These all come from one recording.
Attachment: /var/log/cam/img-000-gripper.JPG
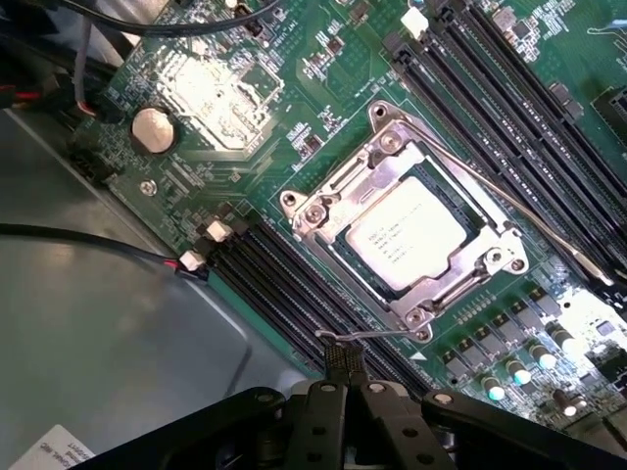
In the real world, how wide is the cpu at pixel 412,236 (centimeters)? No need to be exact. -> 4
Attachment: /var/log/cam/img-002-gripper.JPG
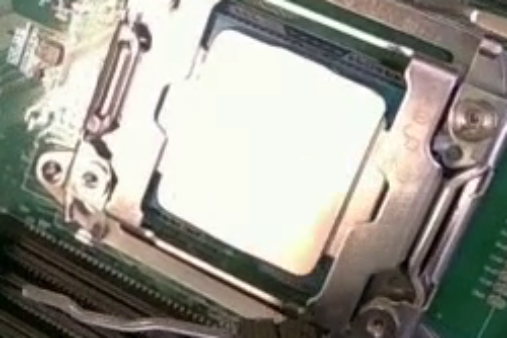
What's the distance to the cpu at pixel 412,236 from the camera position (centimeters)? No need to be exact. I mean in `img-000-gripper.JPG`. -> 17
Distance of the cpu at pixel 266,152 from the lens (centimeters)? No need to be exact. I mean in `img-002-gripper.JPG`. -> 16
